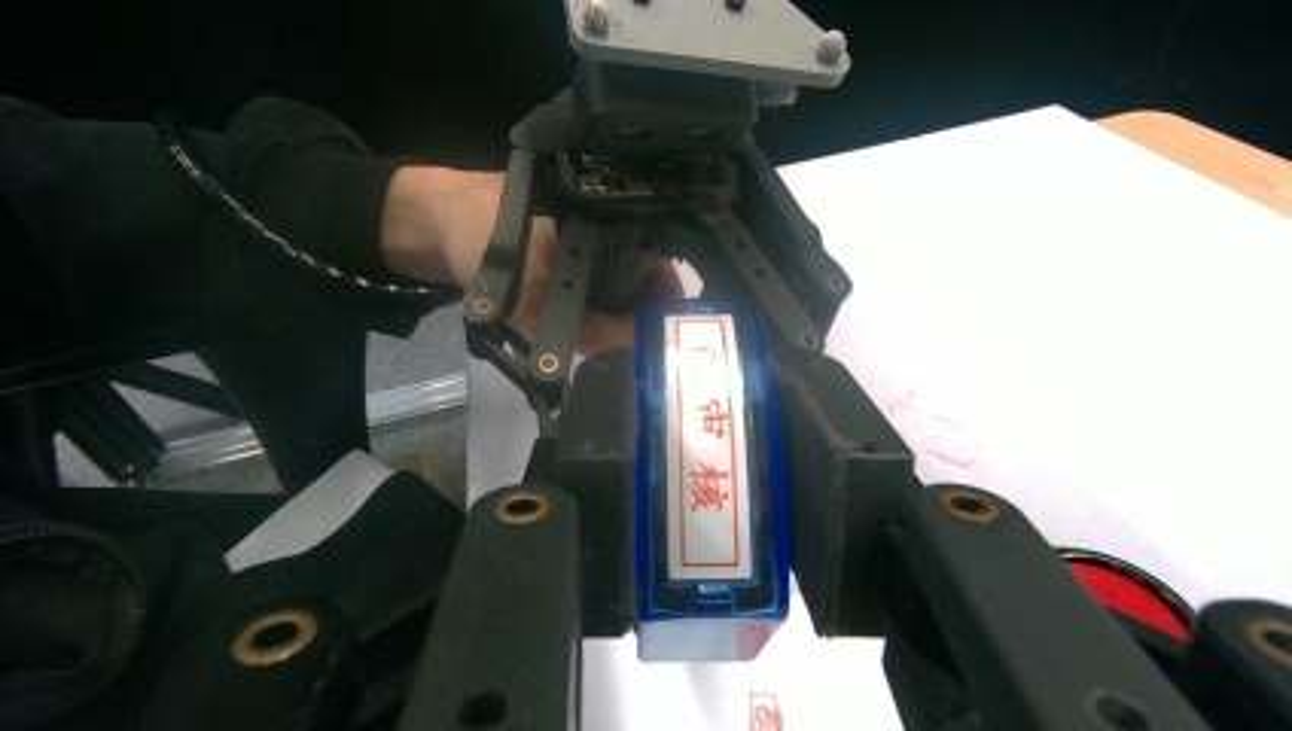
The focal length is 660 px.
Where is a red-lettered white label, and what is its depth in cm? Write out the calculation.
Position in the image: (705, 467)
Opposite edges: (704, 314), (710, 579)
Size in pixels = √((710 - 704)² + (579 - 314)²) = 265 px
Actual size ≈ 3.7 cm
Depth = focal length × actual size / size in pixels = 660 × 3.7 / 265 = 9.2 cm
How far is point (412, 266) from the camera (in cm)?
30.6
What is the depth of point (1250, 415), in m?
0.295
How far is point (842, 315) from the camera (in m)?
0.383
